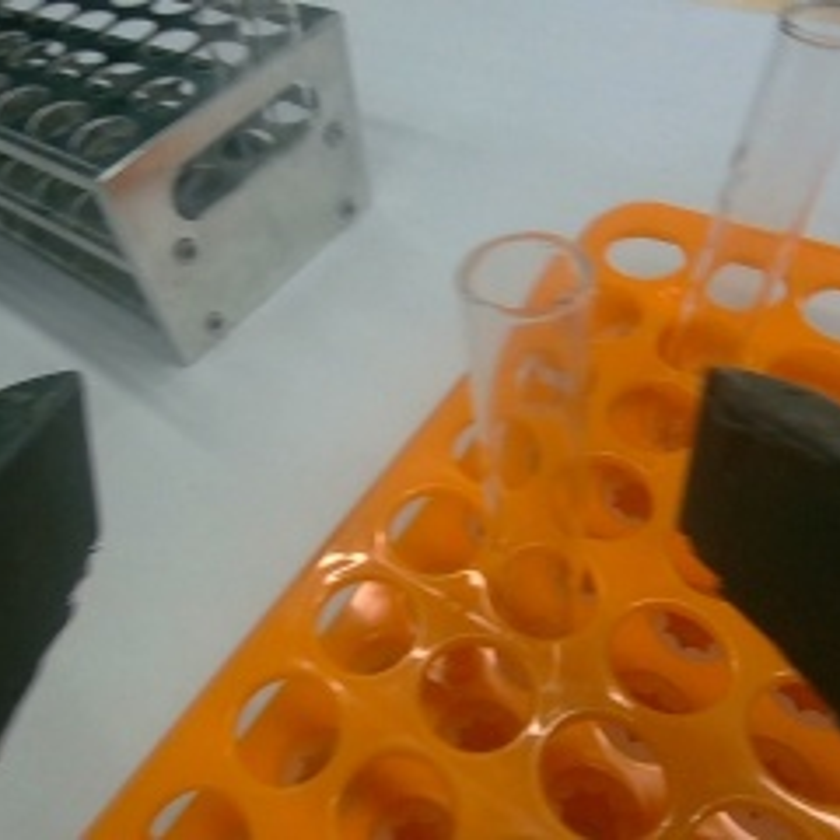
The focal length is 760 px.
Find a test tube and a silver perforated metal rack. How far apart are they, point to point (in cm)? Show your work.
Test tube: at (834, 40), depth ≈ 10.8 cm
Silver perforated metal rack: at (131, 127), depth ≈ 21.5 cm
Difference in the image plane ≈ 13.2 cm
Depth difference = 21.5 − 10.8 = 10.7 cm
Straight-line distance = √(difference in the image plane² + depth difference²) = √(13.2² + 10.7²) = 17.0 cm
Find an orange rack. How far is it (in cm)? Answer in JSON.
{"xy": [467, 691], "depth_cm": 12.6}
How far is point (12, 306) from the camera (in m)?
0.296
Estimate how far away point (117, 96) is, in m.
0.228
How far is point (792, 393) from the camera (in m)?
0.082
